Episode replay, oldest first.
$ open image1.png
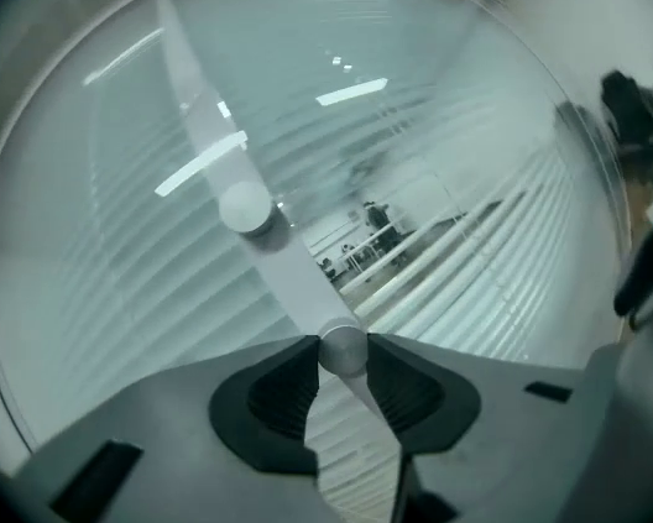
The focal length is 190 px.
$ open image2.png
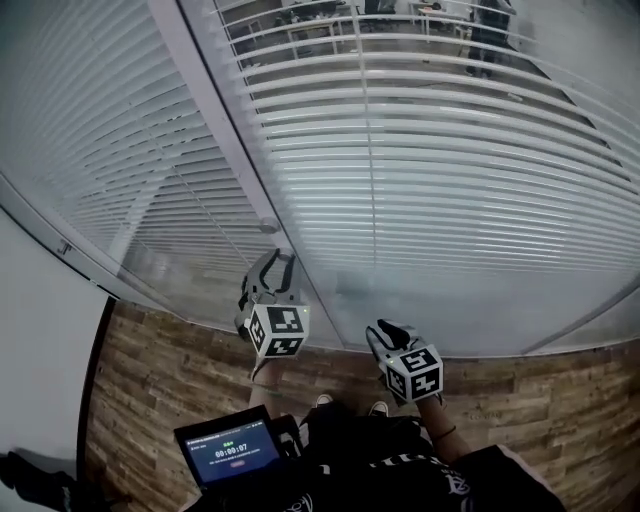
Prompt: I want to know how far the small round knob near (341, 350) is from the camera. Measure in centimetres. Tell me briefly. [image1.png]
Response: It's roughly 11.9cm from the lens.

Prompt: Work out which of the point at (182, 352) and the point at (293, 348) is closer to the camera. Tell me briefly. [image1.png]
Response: Pretty sure it's the point at (293, 348).

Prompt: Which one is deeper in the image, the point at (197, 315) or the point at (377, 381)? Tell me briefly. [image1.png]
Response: The point at (197, 315), I'd say.

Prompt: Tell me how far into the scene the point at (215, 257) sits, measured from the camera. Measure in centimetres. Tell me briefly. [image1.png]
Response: Close to 12.5cm.

